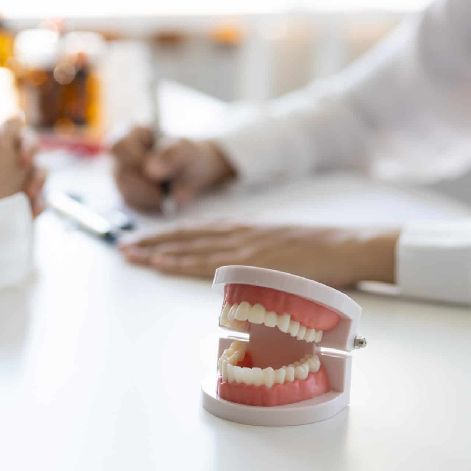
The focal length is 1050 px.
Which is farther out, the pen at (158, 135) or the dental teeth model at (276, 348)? The pen
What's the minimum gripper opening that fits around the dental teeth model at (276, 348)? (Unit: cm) 6.8 cm
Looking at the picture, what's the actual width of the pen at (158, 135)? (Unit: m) 0.009 m
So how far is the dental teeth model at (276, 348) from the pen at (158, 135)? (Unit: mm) 389 mm
